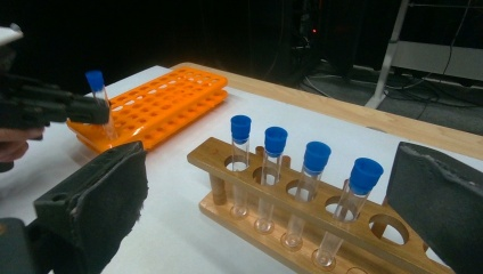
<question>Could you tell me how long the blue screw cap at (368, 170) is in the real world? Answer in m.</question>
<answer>0.022</answer>
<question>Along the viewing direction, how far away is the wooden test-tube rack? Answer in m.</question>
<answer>0.142</answer>
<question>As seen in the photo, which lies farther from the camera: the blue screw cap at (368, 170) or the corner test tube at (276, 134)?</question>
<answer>corner test tube</answer>
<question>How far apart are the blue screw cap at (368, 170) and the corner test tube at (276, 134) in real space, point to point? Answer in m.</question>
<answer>0.066</answer>
